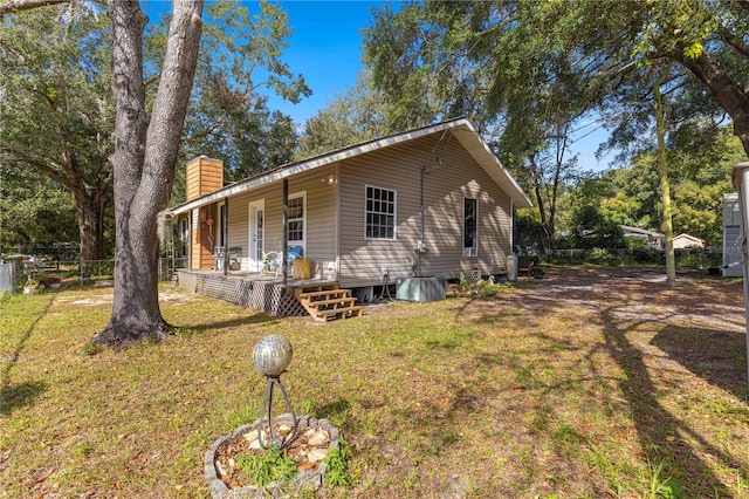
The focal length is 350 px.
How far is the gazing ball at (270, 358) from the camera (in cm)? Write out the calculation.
Edges: (273, 334), (273, 377)
Actual size: about 27.7 cm
Size in the image = 377 - 334 = 43 px
Depth = focal length * actual size / size in the image = 350 * 27.7 / 43 = 225.5 cm
